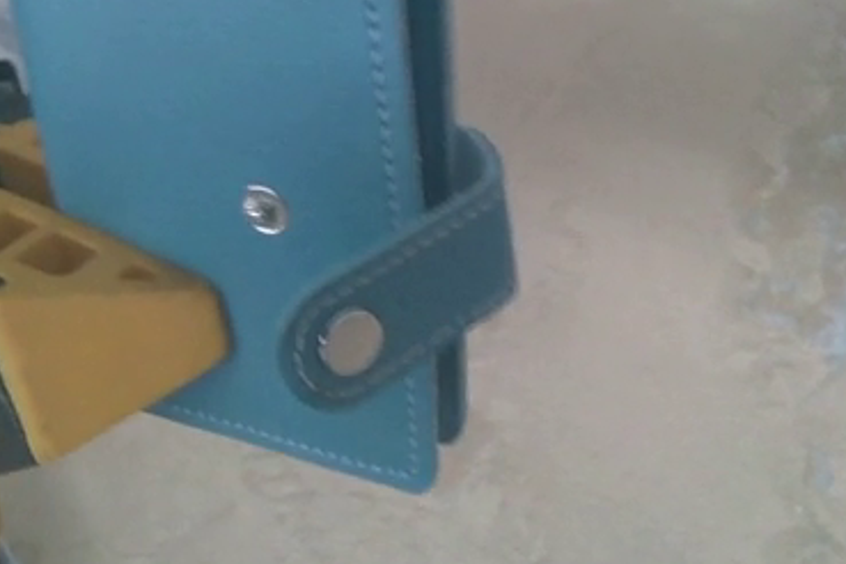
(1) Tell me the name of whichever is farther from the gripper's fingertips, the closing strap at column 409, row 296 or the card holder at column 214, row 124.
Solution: The card holder.
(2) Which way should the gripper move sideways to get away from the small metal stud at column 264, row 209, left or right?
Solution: Right.
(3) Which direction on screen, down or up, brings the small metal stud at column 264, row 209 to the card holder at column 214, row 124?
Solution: Up.
